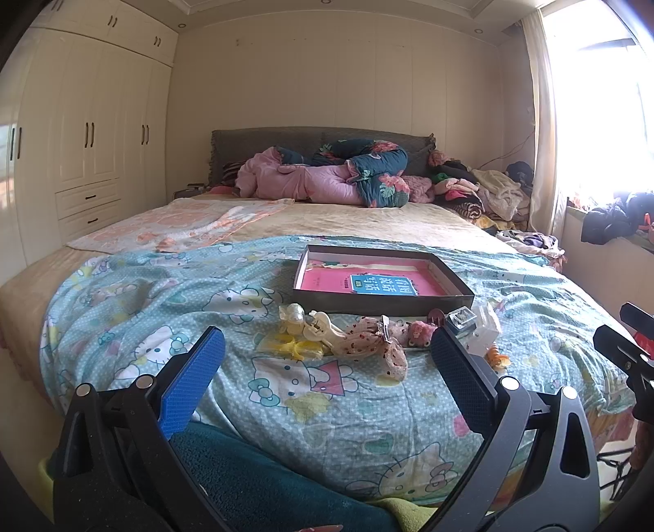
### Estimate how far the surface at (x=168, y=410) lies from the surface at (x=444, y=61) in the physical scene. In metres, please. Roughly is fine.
roughly 3.18 metres

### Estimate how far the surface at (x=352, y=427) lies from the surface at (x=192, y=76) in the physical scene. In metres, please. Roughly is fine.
roughly 3.31 metres

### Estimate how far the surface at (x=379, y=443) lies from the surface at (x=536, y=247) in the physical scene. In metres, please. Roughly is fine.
roughly 1.66 metres

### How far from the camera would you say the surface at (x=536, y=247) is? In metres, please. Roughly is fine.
roughly 1.20 metres

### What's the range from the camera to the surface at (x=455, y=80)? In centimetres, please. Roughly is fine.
roughly 196 centimetres

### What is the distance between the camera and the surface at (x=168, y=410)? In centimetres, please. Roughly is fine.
roughly 6 centimetres

